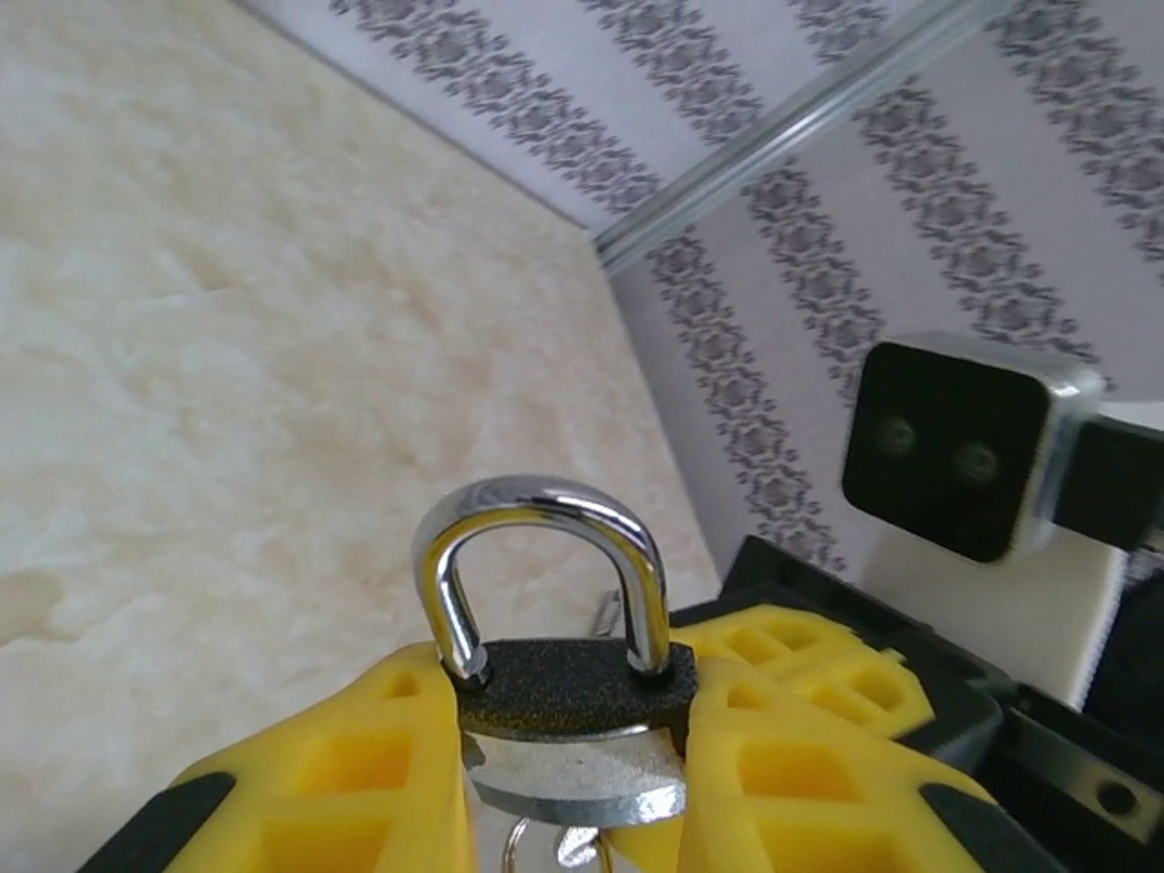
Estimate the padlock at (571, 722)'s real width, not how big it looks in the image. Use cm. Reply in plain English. To grasp the padlock at (571, 722), the gripper must open about 2.7 cm.
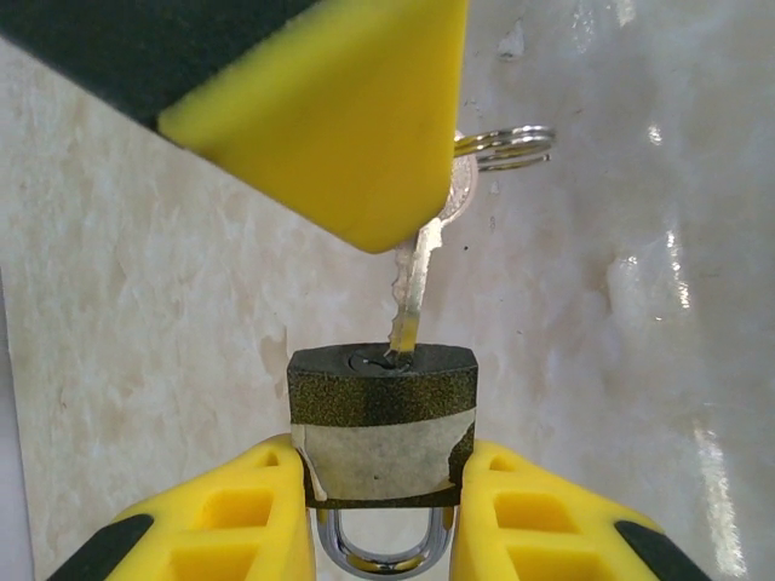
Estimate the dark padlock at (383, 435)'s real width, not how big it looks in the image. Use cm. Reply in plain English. To grasp the dark padlock at (383, 435), the gripper must open about 3.1 cm.
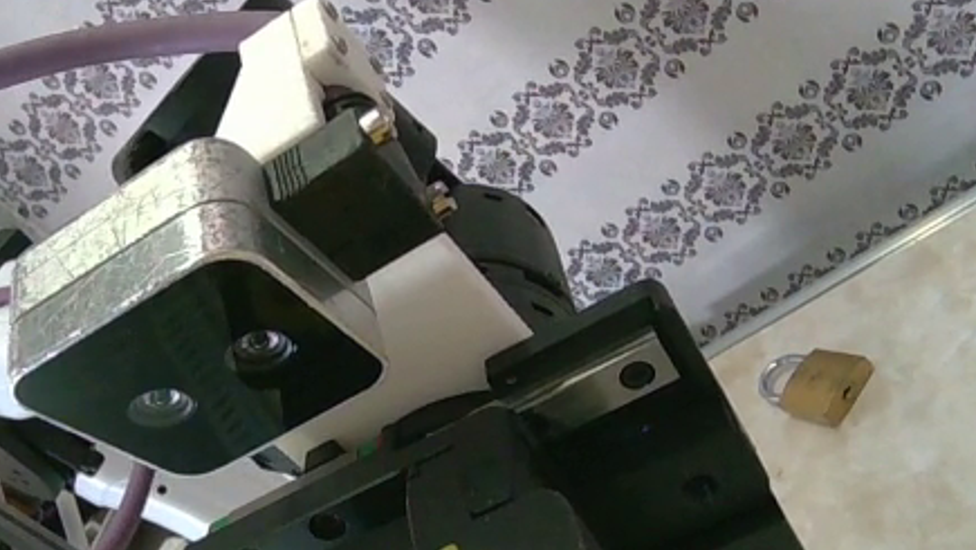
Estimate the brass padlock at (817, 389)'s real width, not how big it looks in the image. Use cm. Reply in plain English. To grasp the brass padlock at (817, 389), the gripper must open about 4.7 cm.
